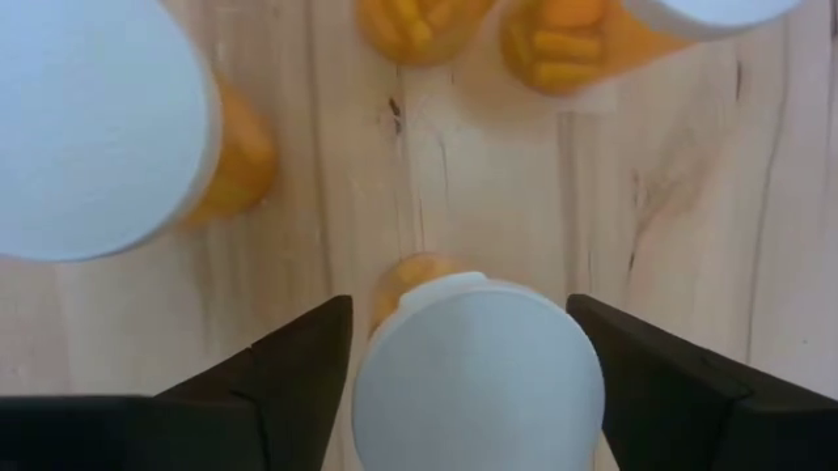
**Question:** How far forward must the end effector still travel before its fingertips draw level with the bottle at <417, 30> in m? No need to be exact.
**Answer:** 0.03

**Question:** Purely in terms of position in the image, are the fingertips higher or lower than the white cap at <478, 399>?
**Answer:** higher

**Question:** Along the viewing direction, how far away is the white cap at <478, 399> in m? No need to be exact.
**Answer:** 0.07

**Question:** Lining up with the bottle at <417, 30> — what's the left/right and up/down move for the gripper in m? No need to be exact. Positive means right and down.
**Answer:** (-0.01, -0.07)

